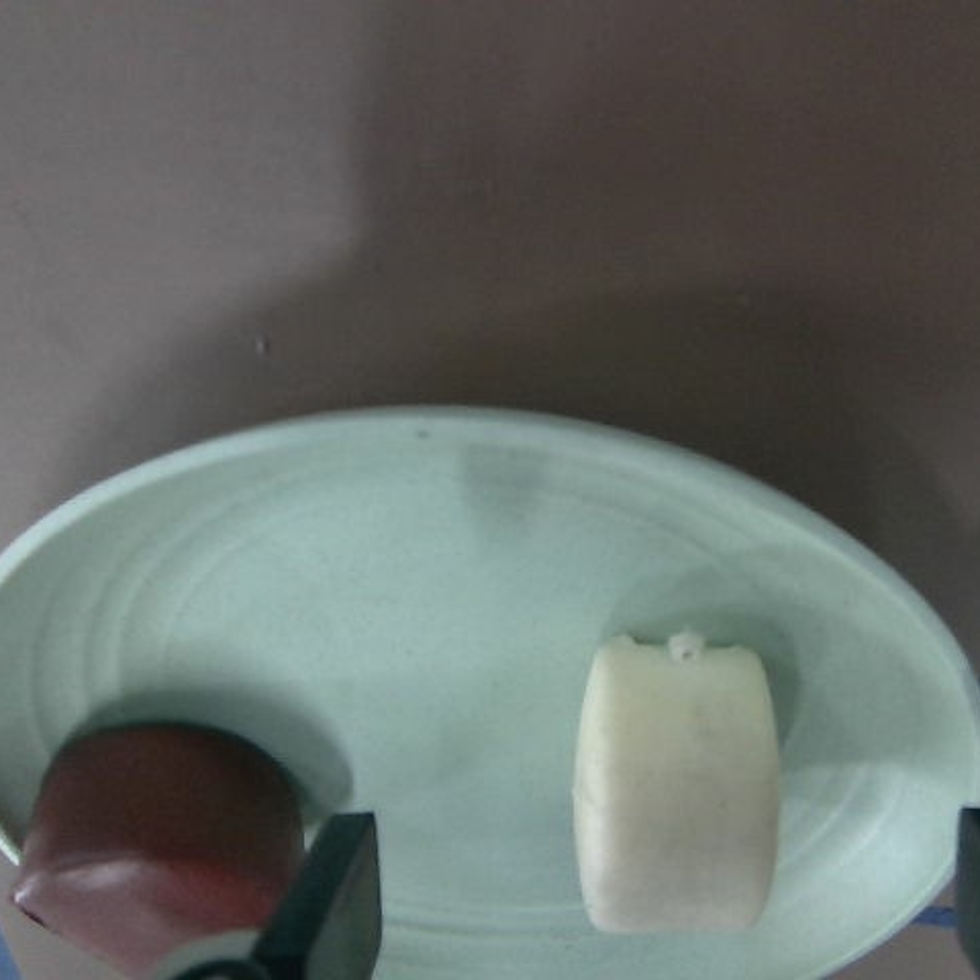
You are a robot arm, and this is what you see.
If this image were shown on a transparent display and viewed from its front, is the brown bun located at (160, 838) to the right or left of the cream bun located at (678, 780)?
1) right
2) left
2)
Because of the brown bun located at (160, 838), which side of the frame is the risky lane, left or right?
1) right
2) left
2)
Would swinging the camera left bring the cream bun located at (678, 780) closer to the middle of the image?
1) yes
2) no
2)
